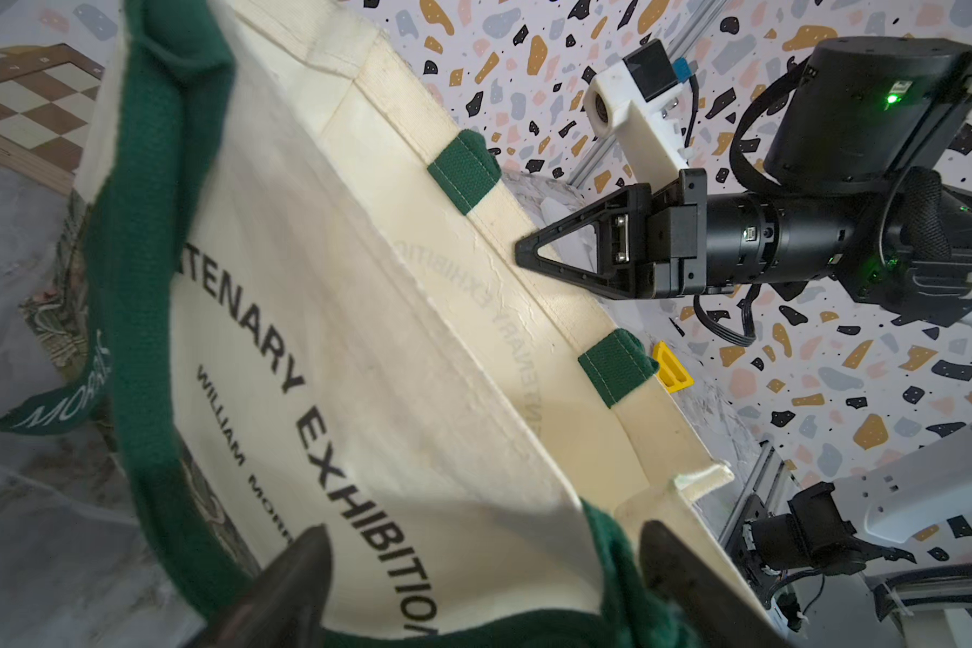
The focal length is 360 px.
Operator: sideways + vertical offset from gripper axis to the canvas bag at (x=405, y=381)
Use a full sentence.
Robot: It's 0.021 m to the left and 0.036 m up in the gripper's frame.
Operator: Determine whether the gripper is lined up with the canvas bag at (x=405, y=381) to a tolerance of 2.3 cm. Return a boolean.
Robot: false
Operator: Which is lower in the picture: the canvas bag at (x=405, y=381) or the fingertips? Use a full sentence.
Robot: The fingertips are lower in the picture.
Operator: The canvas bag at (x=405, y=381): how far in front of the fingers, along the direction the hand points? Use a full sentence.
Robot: Only counting the approach direction, the canvas bag at (x=405, y=381) is forward of the fingertip plane by 0.017 m.
